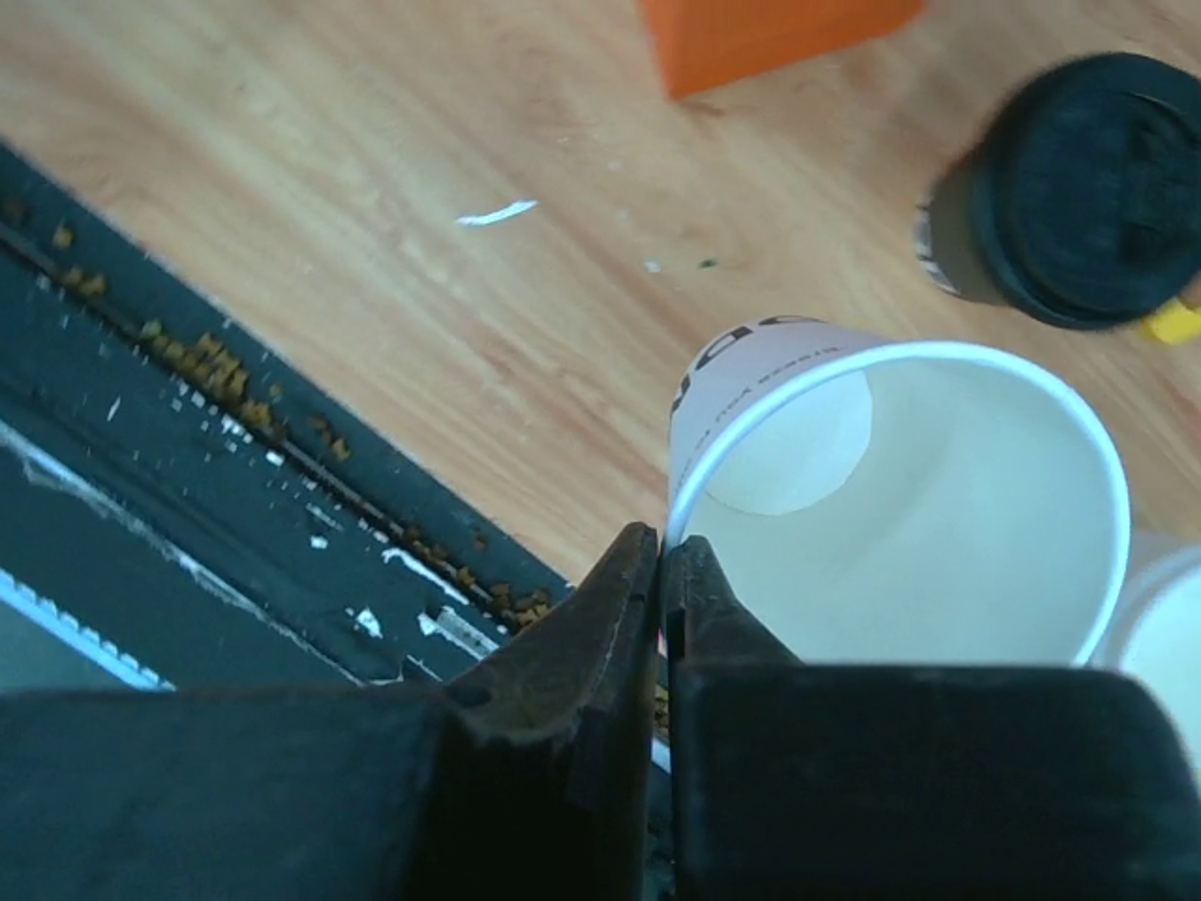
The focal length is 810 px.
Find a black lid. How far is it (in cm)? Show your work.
Pixel: (1106, 192)
Edges: (1106, 55), (1106, 327)
Span in pixels = 327 − 55 = 272 px
Physical span ≈ 8.5 cm
Depth = focal length × physical span ÷ span in pixels = 810 × 8.5 ÷ 272 = 25.3 cm
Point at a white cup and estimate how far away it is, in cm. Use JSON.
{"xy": [901, 477], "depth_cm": 19.8}
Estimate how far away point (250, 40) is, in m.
0.337
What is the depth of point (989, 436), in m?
0.169
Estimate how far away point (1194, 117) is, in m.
0.253
